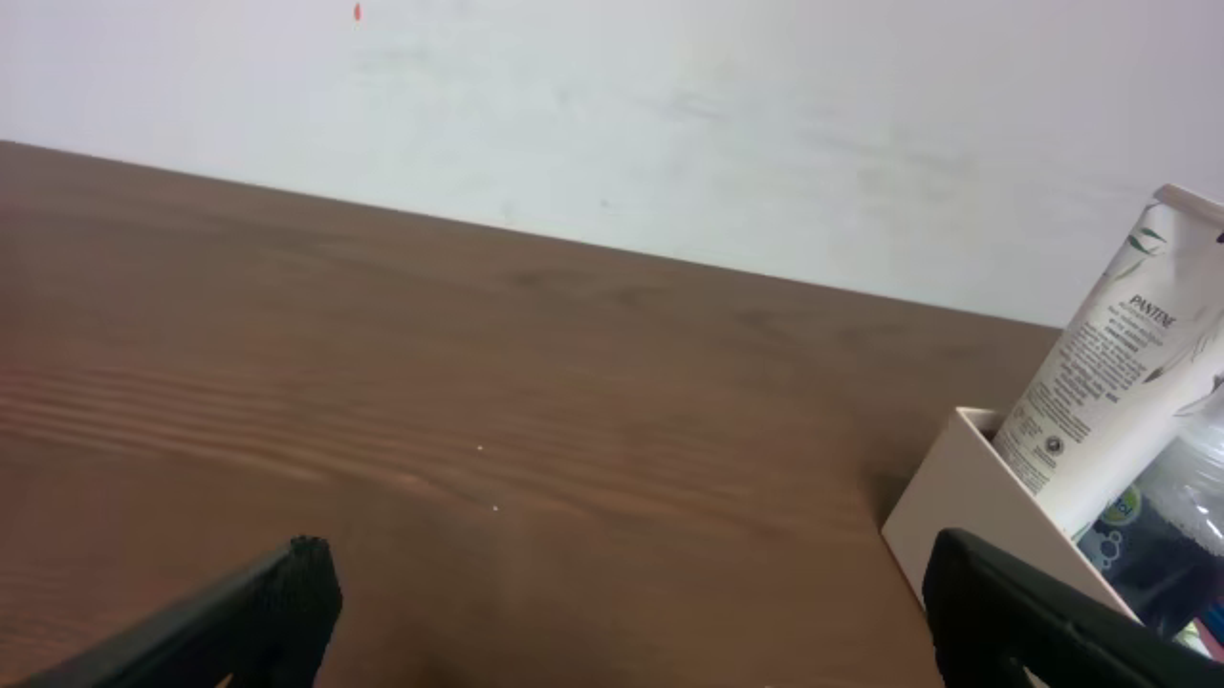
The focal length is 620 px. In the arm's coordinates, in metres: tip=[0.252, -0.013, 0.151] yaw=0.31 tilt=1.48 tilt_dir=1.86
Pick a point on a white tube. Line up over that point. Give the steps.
White tube: pixel (1121, 364)
Spot straight below the gripper: below the picture
Error right in the picture ~ 0.201 m
Error up in the picture ~ 0.136 m
Picture right, in the arm's axes = (cos(yaw), sin(yaw)) = (cos(0.31), sin(0.31)) = (0.952, 0.305)
Picture up, in the arm's axes = (-sin(yaw), cos(yaw)) = (-0.305, 0.952)
Move = error right * picture right + error up * picture up = 0.201 * (0.952, 0.305) + 0.136 * (-0.305, 0.952) = (0.150, 0.191) m
Target = tip + move = (0.252, -0.013) + (0.150, 0.191) = (0.402, 0.178) m
Distance to move = sqrt(0.150**2 + 0.191**2) = 0.243 m
Lined up before the move (within 0.02 m)? 0.243 >= 0.02, so no
